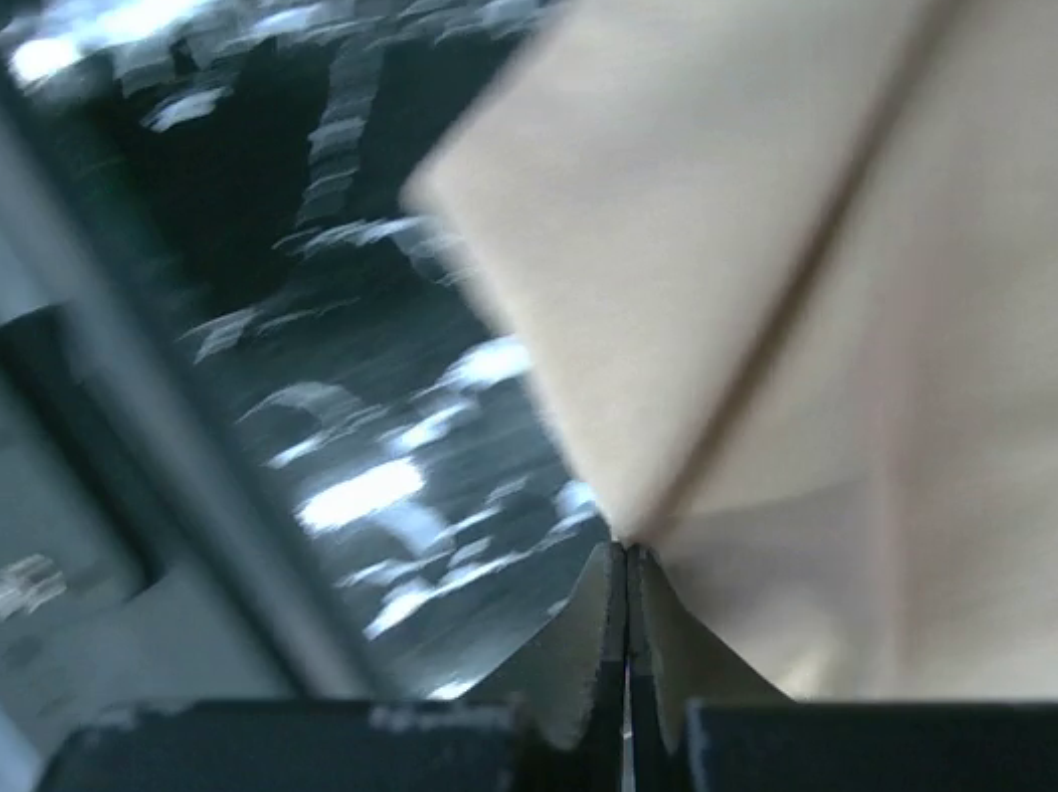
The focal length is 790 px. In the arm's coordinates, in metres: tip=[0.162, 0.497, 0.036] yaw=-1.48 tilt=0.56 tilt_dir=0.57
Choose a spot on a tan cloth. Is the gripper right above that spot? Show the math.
Tan cloth: pixel (956, 455)
Going straight down, the gripper lands at: (647, 527)
Error right in the picture ~ 0.058 m
Error up in the picture ~ 0.020 m
Picture right, in the arm's axes = (cos(yaw), sin(yaw)) = (cos(-1.48), sin(-1.48)) = (0.091, -0.996)
Picture up, in the arm's axes = (-sin(yaw), cos(yaw)) = (0.996, 0.091)
Move = error right * picture right + error up * picture up = 0.058 * (0.091, -0.996) + 0.020 * (0.996, 0.091) = (0.025, -0.056) m
Goal = tip + move = (0.162, 0.497) + (0.025, -0.056) = (0.187, 0.441) m
Distance to move = sqrt(0.025**2 + (-0.056)**2) = 0.061 m
Lined up (within 0.02 m)? 0.061 >= 0.02, so no
